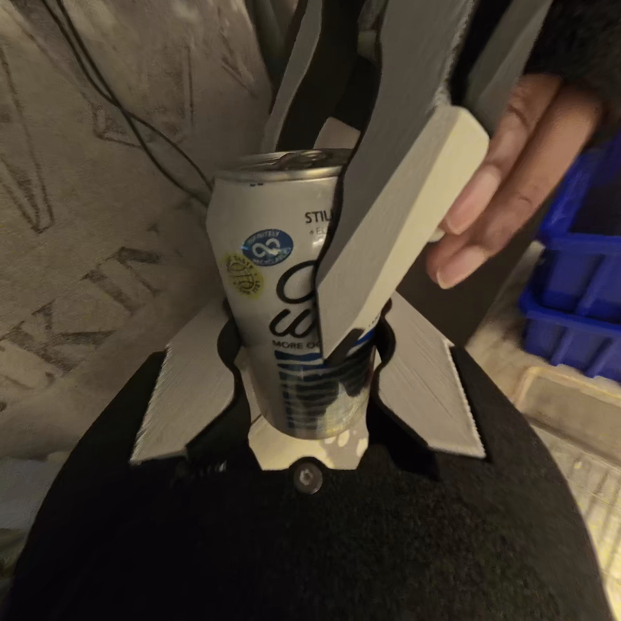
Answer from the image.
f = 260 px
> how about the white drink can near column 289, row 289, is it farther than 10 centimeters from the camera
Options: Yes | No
No
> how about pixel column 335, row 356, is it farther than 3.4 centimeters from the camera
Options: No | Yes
Yes
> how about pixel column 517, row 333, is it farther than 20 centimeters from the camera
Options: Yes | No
Yes
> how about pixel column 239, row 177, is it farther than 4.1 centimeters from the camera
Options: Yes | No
Yes
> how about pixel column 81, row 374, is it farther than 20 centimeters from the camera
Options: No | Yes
No
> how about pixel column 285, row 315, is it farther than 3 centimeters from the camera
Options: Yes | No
Yes
